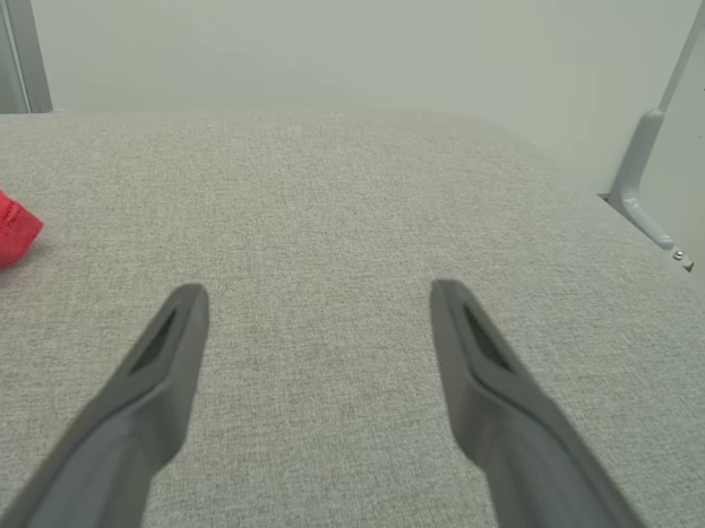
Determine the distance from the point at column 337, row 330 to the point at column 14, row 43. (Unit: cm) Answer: Somewhere around 67.6 cm.
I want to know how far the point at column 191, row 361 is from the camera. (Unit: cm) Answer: Approximately 9.1 cm.
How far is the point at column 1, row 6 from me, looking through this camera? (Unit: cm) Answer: 64.5 cm, roughly.
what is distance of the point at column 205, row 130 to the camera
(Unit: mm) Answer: Maybe 432 mm.
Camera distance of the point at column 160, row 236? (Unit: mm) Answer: 298 mm from the camera.
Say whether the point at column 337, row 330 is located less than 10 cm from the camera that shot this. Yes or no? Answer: no
